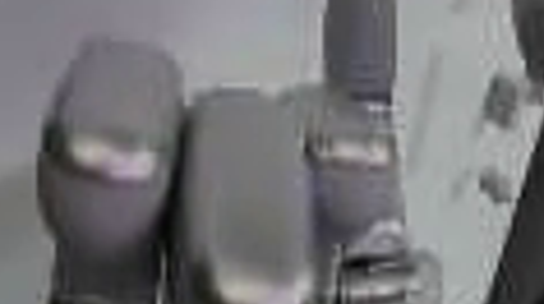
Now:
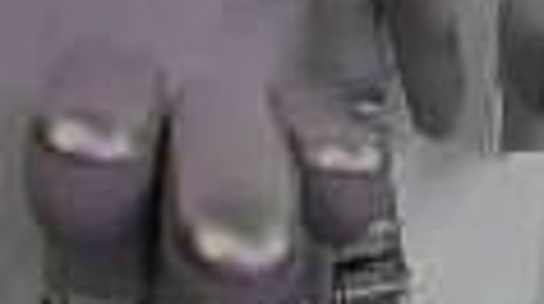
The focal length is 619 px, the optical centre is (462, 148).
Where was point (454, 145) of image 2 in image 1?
out of view
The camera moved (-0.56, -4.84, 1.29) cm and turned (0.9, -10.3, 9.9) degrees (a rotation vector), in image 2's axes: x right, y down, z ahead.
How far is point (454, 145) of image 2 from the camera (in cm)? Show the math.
Same point in image 1: out of view, so can't triangulate
Estimated depth ~ 18.2 cm
